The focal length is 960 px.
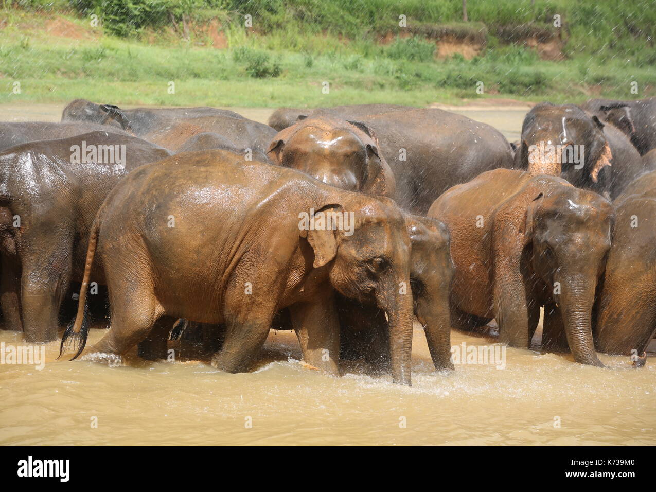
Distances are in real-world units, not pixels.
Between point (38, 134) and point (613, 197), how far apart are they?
7583 millimetres

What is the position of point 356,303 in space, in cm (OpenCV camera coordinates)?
(21, 42, 703)

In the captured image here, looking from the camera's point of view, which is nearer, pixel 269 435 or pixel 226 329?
pixel 269 435

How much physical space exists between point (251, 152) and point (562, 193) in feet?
9.03

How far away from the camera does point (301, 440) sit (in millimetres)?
5554

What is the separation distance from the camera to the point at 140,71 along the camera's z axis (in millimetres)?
21383

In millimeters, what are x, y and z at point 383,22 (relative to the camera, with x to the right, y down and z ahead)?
(1763, -7094, 30472)

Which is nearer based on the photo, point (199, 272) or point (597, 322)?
point (199, 272)

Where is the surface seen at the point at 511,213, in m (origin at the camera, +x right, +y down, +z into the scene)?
(1.53, -0.27, 8.03)

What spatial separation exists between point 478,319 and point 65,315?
12.5 ft

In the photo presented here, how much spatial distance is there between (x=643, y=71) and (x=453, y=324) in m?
27.1

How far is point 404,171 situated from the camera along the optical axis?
12.4 m

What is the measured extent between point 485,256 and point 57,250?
361 cm

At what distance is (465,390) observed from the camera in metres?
6.63

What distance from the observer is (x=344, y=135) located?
8.96 m

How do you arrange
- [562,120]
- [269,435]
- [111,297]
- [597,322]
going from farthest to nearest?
[562,120], [597,322], [111,297], [269,435]

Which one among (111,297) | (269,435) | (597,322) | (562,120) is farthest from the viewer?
(562,120)

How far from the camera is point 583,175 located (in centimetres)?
1187

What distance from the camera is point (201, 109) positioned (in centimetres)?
1361

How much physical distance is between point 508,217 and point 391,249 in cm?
207

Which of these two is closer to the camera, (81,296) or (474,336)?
(81,296)

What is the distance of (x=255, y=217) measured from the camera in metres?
6.44

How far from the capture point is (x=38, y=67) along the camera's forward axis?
20.2 m
